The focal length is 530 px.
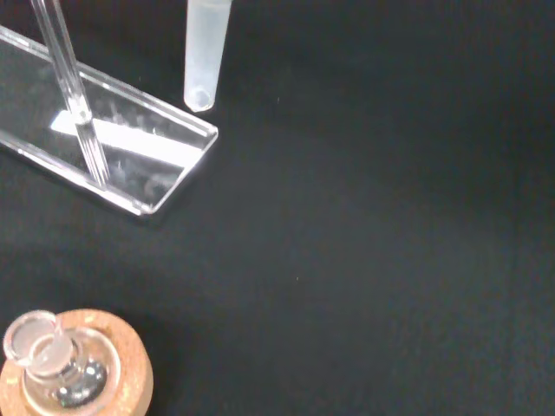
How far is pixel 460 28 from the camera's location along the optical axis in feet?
1.782

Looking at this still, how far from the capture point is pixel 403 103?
0.478 m

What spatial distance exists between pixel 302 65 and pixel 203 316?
260mm

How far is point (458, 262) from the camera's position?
1.287 feet

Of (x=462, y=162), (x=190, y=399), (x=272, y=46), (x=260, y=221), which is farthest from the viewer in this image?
(x=272, y=46)

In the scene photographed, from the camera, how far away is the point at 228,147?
43.1 centimetres

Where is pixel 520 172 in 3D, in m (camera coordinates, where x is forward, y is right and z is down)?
(0.446, 0.201, -0.031)

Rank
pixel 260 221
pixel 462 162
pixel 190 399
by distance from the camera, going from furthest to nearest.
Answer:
pixel 462 162 → pixel 260 221 → pixel 190 399

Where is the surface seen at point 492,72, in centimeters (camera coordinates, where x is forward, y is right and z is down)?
(51.2, 20.4, -13.1)

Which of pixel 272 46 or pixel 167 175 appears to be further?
pixel 272 46

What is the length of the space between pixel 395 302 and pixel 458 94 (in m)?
0.225

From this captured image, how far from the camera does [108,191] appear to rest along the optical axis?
0.396m

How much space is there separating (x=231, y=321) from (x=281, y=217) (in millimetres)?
90

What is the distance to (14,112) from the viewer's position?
0.429 m

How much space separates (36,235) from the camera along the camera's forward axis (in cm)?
37.2

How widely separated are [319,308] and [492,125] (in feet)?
0.795

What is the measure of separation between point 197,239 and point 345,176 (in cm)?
13.0

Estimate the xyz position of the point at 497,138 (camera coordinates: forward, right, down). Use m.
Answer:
(0.465, 0.189, -0.061)

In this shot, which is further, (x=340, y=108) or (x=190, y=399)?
(x=340, y=108)

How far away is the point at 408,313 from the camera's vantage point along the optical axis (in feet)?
1.202

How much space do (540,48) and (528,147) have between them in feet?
0.464

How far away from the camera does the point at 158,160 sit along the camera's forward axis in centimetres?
41.6

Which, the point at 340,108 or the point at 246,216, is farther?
the point at 340,108
